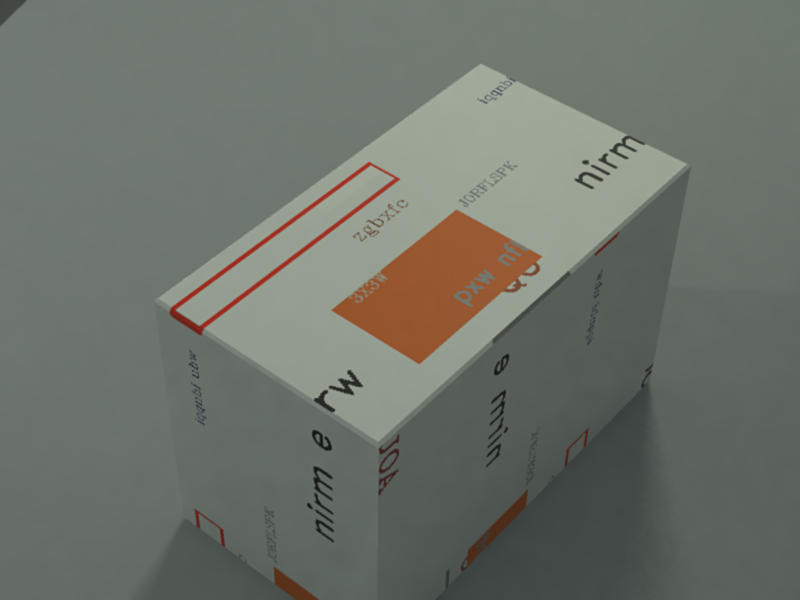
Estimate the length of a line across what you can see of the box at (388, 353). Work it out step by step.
Physical size ≈ 14.9 cm
Endpoints: (210, 536), (611, 127)
Apparent size = √((611 − 210)² + (536 − 127)²) = 573 px
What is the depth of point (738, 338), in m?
0.457
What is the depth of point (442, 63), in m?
0.556
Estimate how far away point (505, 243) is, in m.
0.364
